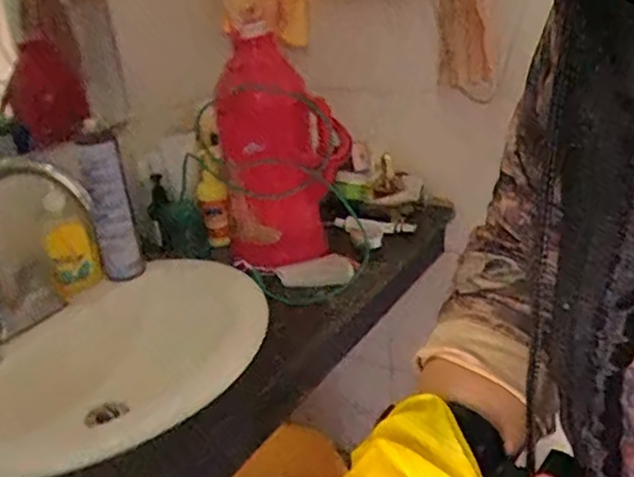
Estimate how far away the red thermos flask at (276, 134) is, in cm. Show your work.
Opposite edges: (268, 31), (296, 263)
True size ≈ 36.6 cm
Size in the image = √((296 - 268)² + (263 - 31)²) = 234 px
Focal length ≈ 650 px
Distance = focal length · true size / size in the image = 650 · 36.6 / 234 = 101.7 cm
